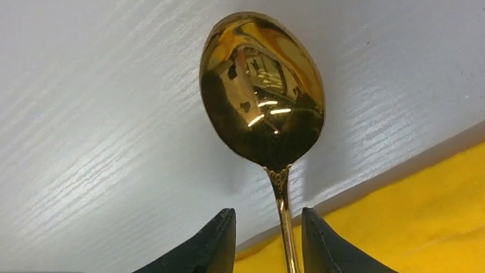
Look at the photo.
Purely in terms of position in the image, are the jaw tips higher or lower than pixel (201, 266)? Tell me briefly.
The jaw tips are higher in the image.
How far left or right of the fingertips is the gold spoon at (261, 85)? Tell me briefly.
That's 2 mm left.
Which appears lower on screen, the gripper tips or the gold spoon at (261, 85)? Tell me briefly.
In the shot, the gripper tips appear lower than the gold spoon at (261, 85).
